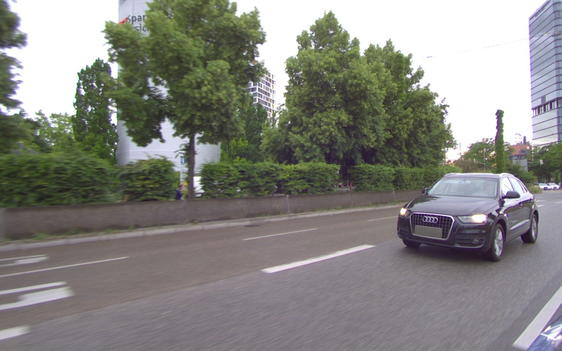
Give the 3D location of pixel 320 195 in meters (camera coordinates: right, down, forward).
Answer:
(2.00, 0.96, 16.72)

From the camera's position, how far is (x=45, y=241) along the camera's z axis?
8.64 meters

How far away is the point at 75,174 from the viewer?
10.2 meters

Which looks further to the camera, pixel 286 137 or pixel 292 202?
pixel 286 137

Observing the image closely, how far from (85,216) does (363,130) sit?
52.1ft

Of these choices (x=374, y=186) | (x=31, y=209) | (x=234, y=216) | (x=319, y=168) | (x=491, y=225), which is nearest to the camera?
(x=491, y=225)

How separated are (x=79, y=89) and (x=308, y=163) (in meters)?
37.4

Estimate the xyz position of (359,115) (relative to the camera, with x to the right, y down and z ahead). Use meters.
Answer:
(5.04, -3.73, 20.91)

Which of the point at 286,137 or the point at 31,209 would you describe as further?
the point at 286,137

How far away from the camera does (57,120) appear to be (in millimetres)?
67988

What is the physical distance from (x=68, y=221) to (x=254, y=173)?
23.7 feet

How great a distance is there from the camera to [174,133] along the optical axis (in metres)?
14.1

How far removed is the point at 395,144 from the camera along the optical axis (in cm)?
2720

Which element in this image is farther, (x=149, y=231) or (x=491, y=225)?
(x=149, y=231)

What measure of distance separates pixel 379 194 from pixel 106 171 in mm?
15360

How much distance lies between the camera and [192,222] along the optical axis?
11929 millimetres

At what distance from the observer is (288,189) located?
55.5 ft

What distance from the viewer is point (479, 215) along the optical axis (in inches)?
224

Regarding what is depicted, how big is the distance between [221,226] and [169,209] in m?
1.91

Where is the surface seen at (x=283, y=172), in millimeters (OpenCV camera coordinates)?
(157, -152, 16344)

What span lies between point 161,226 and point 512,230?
379 inches

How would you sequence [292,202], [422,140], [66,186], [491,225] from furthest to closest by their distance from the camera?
[422,140] → [292,202] → [66,186] → [491,225]

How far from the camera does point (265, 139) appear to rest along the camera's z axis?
22612mm
